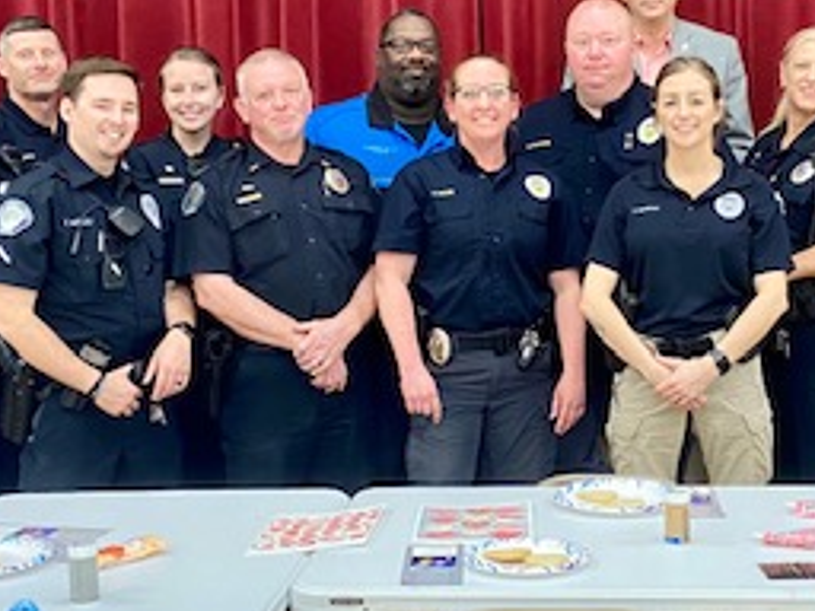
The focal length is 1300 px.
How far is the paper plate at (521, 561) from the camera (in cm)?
225.4
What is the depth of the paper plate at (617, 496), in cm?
260.4
